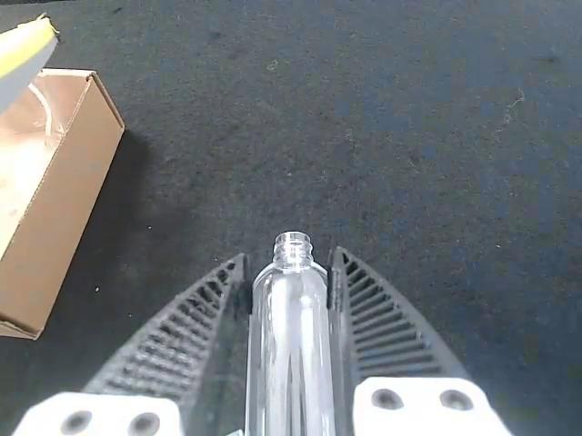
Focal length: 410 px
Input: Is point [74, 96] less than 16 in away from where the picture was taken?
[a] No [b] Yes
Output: [b] Yes
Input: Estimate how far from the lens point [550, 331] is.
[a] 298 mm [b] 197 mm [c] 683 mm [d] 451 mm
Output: [b] 197 mm
